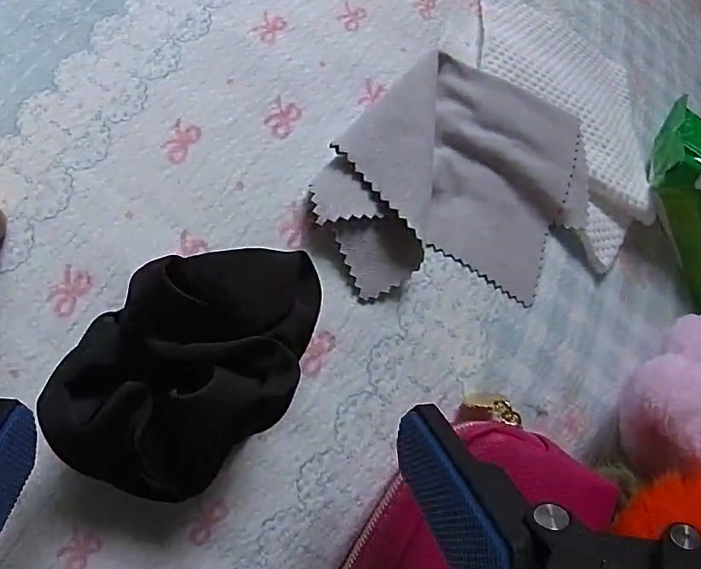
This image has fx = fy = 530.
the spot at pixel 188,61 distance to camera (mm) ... 169
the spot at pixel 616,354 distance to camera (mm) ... 202
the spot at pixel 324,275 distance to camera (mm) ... 167
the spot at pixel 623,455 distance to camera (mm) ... 180
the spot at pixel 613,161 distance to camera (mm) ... 214
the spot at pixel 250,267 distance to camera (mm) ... 125
